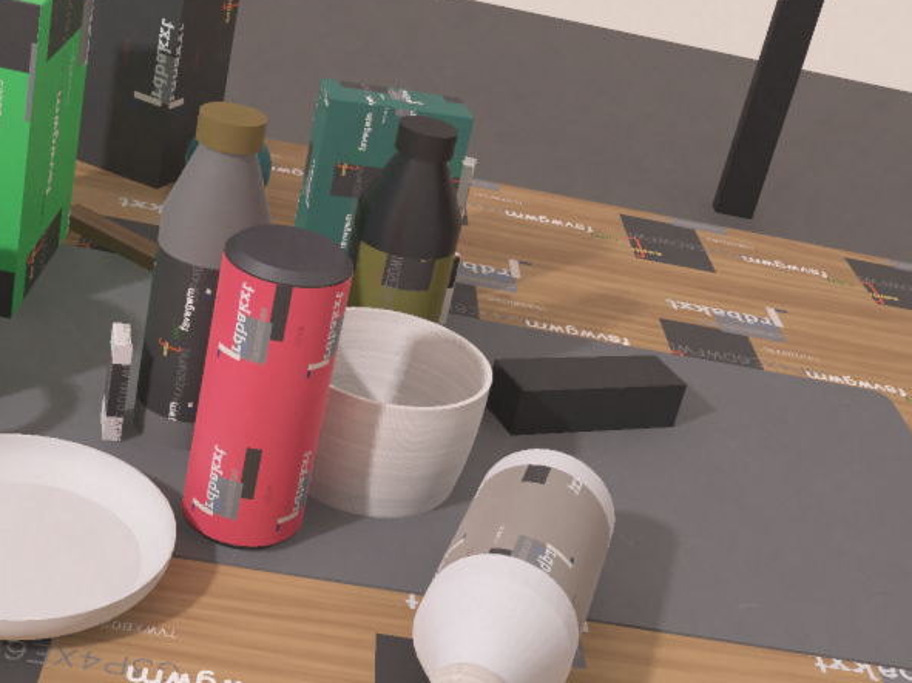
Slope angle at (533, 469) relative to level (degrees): 17
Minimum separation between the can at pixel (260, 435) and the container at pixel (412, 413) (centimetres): 0.8
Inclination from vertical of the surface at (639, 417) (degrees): 0
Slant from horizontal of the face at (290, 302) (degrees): 90
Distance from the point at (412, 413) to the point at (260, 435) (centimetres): 7.6
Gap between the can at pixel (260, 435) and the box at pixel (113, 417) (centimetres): 5.1
